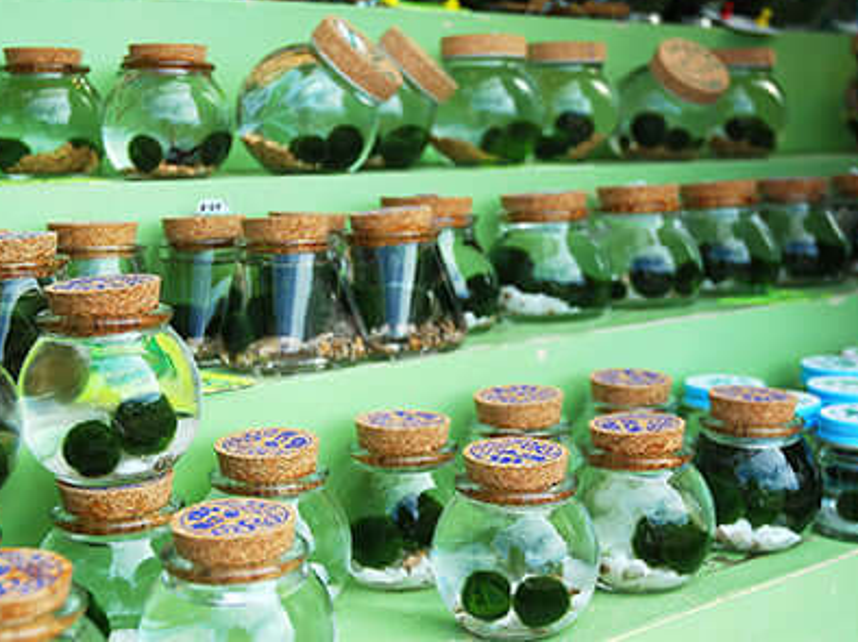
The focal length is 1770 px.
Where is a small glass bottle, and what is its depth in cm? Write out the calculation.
Position in the image: (645, 503)
Edge pixels: (630, 412), (660, 590)
Span in the image = sqrt((660 - 630)^2 + (590 - 412)^2) = 181 px
Physical span ≈ 10.1 cm
Distance = focal length * physical span / span in the image = 1770 * 10.1 / 181 = 98.8 cm
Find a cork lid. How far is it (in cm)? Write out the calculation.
Position in the image: (268, 455)
Edge pixels: (216, 455), (319, 453)
Span in the image = sqrt((319 - 216)^2 + (455 - 453)^2) = 103 px
Physical span ≈ 5.4 cm
Distance = focal length * physical span / span in the image = 1770 * 5.4 / 103 = 92.8 cm
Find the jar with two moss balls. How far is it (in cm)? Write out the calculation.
Position in the image: (166, 114)
Edge pixels: (166, 44), (166, 177)
Span in the image = 177 - 44 = 133 px
Physical span ≈ 8.4 cm
Distance = focal length * physical span / span in the image = 1770 * 8.4 / 133 = 111.8 cm
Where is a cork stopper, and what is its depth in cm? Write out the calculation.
Position in the image: (234, 532)
Edge pixels: (173, 536), (292, 529)
Span in the image = sqrt((292 - 173)^2 + (536 - 529)^2) = 119 px
Physical span ≈ 5.5 cm
Distance = focal length * physical span / span in the image = 1770 * 5.5 / 119 = 81.8 cm
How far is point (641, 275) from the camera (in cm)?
130.0
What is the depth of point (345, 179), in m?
1.193
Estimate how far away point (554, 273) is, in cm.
123.4
